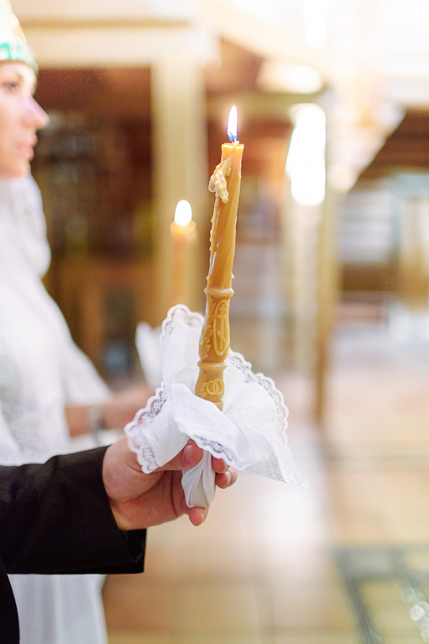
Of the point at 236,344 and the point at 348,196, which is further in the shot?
the point at 348,196

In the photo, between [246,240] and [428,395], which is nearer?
[428,395]

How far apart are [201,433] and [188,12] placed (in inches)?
48.0

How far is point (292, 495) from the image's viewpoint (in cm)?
156

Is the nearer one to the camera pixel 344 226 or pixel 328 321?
pixel 328 321

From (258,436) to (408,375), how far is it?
3.06 m

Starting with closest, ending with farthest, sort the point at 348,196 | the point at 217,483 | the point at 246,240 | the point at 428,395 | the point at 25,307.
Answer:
the point at 217,483 < the point at 25,307 < the point at 428,395 < the point at 246,240 < the point at 348,196

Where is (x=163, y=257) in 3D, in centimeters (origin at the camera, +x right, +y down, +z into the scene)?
(-15, -19, 137)

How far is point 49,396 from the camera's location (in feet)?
2.23

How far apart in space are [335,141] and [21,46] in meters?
1.88

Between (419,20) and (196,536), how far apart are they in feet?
6.55

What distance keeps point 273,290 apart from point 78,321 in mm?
2022

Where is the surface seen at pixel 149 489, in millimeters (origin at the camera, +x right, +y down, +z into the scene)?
(-68, 174, 472)

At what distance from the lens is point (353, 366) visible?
339 centimetres

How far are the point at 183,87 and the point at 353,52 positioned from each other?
98 centimetres

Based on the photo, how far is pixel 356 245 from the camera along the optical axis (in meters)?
5.96

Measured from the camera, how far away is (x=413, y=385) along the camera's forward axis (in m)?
2.88

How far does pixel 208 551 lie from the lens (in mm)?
1272

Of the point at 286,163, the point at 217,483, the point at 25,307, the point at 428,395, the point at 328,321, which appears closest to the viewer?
the point at 217,483

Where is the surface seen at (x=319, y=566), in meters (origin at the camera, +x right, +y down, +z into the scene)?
(0.28, 0.64, 1.20)

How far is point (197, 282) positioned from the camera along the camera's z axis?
1583 millimetres

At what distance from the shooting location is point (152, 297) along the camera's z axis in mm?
2588

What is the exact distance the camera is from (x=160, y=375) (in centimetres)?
60
